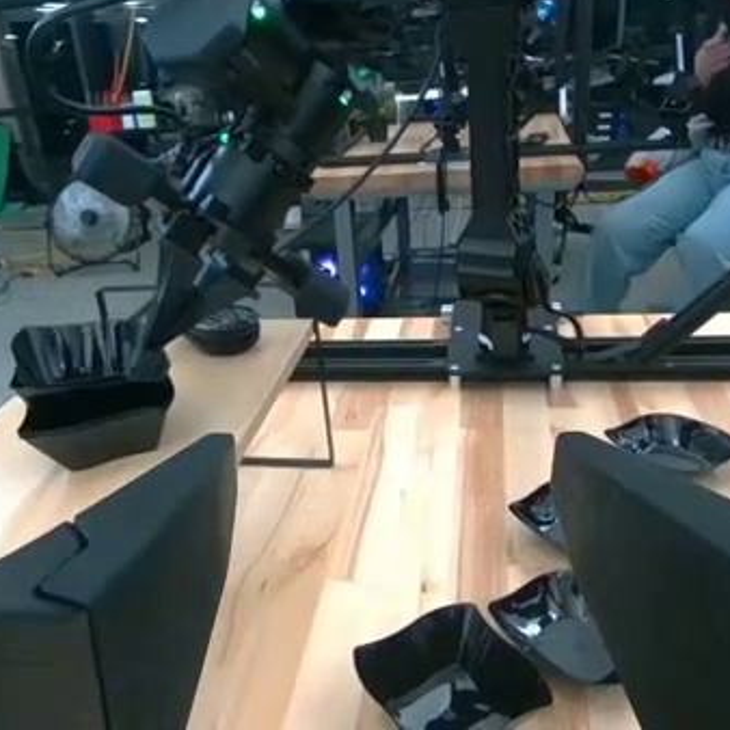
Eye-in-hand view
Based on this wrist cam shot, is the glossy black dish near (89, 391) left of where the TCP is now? yes
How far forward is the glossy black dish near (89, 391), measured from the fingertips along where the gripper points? 28.8 cm
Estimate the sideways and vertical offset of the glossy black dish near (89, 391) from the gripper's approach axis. left: 15.8 cm, down: 11.2 cm
